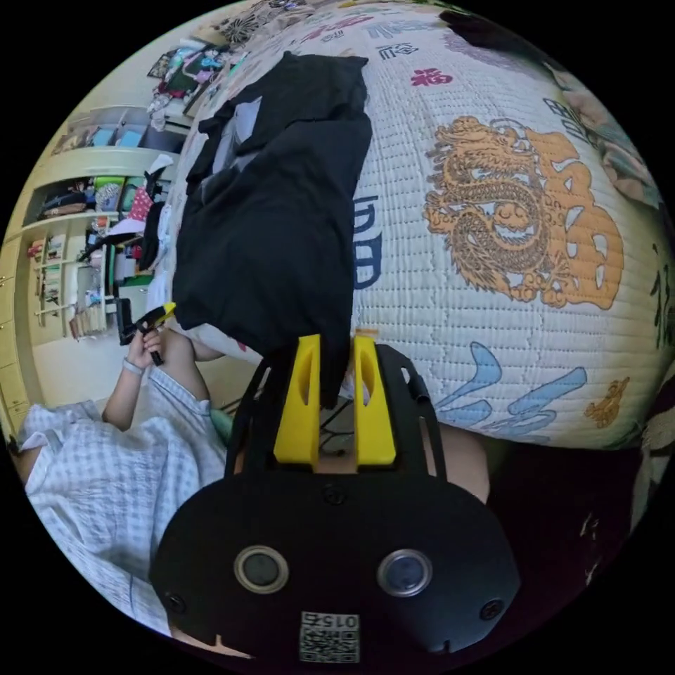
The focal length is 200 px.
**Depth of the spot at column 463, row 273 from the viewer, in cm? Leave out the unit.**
10.1

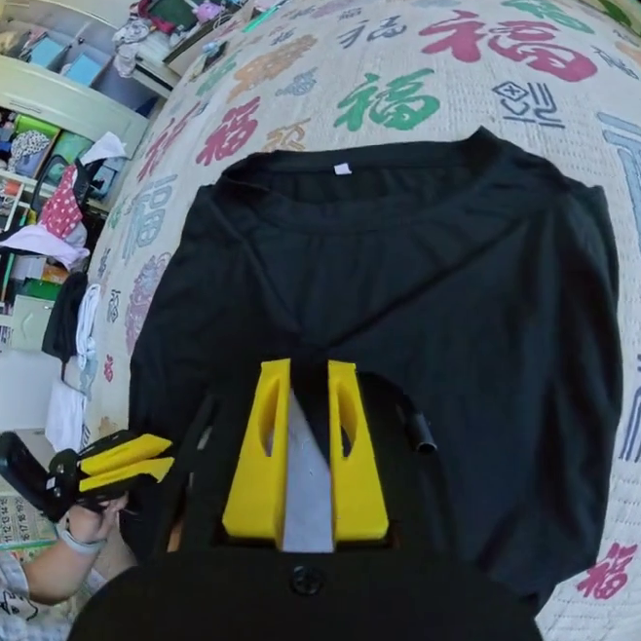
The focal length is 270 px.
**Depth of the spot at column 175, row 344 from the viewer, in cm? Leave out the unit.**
24.7

